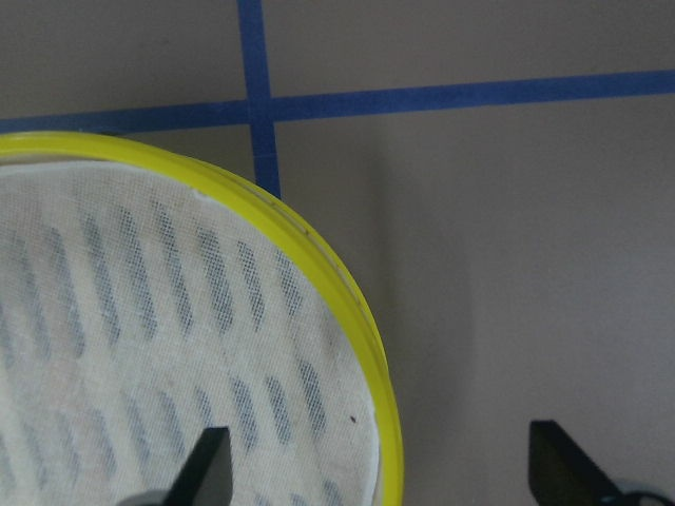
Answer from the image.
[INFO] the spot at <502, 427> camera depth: 21.5 cm
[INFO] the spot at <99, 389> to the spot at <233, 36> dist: 14.7 cm
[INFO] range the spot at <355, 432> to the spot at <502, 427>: 7.2 cm
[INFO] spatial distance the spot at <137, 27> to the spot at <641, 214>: 22.1 cm
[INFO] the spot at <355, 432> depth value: 18.6 cm
